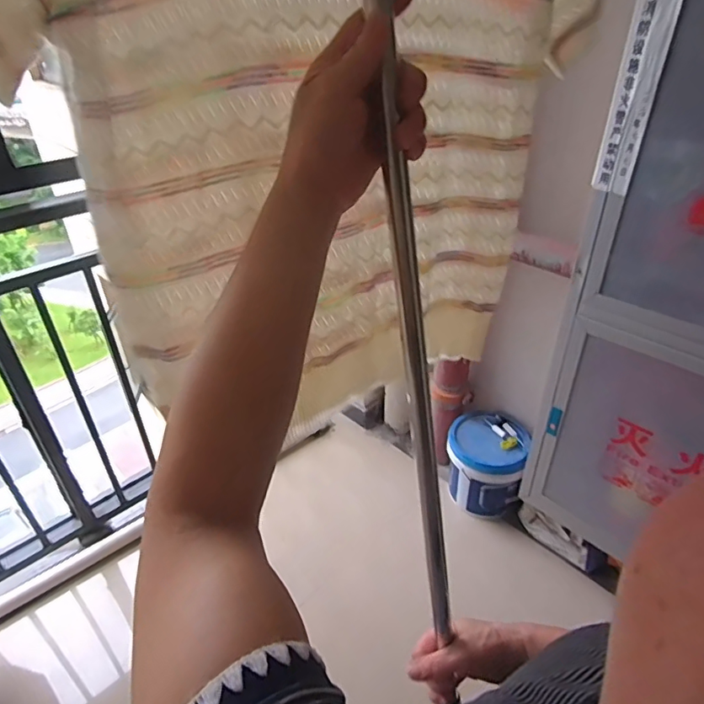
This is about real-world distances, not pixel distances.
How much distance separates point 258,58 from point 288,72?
2.1cm

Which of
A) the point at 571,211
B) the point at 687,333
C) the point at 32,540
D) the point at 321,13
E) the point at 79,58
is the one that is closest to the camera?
the point at 79,58

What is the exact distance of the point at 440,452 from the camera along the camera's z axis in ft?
5.39

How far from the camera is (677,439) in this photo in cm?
108.1

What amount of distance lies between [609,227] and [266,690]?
1030 mm

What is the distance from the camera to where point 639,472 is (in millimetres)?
1143

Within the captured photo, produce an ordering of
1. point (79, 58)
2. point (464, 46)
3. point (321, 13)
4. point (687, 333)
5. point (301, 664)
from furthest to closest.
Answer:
point (687, 333)
point (464, 46)
point (321, 13)
point (79, 58)
point (301, 664)

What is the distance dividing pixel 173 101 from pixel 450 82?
222 mm

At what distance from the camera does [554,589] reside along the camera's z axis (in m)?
1.40

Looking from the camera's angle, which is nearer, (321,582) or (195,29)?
(195,29)

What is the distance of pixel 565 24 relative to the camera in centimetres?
43.1

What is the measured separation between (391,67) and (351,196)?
8.2 cm

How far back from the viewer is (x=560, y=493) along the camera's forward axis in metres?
1.33

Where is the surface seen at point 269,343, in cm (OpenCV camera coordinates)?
(-5.1, -0.5, 30.9)

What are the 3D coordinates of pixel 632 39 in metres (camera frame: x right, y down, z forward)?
(0.465, -0.518, 0.841)

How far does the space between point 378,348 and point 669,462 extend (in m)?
0.93

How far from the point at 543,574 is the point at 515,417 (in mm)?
456

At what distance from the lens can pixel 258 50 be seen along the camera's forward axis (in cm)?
34.1

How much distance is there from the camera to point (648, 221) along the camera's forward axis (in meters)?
0.94

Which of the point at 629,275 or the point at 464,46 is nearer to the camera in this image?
the point at 464,46

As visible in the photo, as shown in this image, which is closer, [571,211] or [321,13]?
[321,13]

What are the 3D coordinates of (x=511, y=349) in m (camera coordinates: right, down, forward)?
(0.478, -0.009, 1.517)

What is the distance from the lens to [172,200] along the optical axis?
358mm
